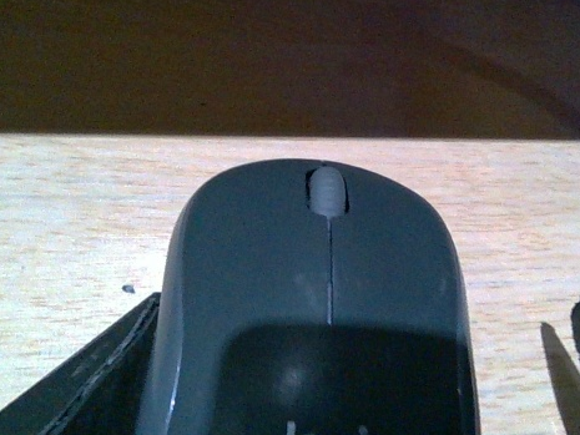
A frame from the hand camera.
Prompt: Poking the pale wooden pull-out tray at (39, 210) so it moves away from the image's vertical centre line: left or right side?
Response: Right

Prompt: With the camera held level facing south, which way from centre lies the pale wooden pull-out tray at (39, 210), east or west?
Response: East

